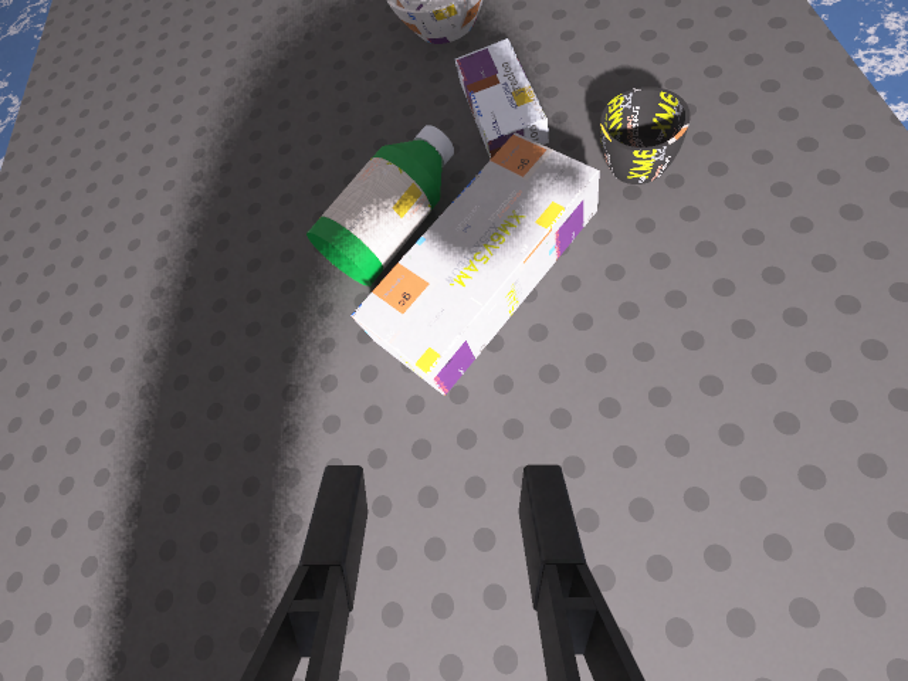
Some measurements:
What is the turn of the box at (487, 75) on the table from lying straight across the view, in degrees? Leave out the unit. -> 75
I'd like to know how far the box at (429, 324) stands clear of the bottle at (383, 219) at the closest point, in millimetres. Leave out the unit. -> 21
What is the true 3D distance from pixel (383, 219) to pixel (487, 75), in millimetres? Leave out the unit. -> 167
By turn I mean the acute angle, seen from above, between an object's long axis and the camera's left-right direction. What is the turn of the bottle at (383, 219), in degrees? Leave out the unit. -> 53
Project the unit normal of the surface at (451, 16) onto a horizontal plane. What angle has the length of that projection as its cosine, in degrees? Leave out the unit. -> 20
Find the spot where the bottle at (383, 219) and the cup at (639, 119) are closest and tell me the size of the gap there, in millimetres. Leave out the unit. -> 108
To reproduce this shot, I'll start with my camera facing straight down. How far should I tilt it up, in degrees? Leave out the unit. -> 27
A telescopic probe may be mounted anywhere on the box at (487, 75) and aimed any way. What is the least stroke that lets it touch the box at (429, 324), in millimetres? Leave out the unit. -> 20
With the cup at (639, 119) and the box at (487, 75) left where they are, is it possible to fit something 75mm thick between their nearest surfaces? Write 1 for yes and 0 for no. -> 0
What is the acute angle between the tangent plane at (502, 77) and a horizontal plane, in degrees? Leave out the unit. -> 0
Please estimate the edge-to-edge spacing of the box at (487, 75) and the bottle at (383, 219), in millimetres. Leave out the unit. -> 26
